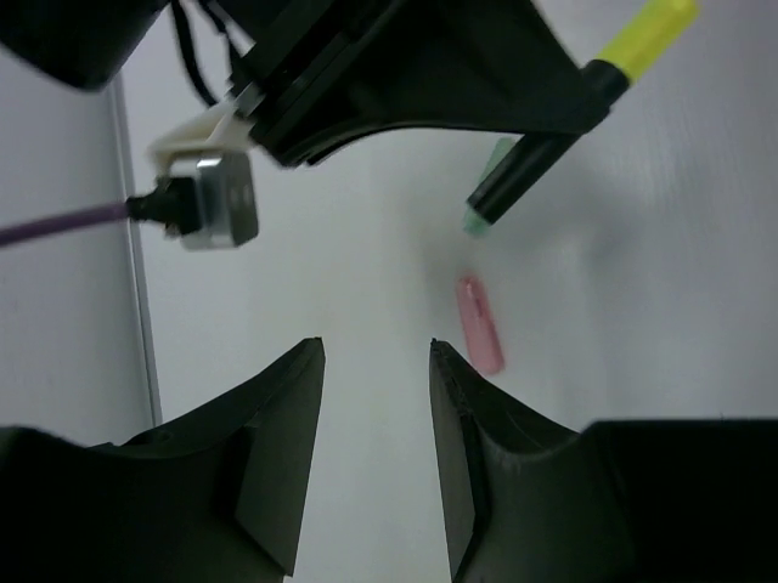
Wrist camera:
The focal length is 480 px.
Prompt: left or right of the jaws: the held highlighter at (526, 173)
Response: Right.

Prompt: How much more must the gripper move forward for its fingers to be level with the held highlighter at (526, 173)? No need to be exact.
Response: About 7 centimetres.

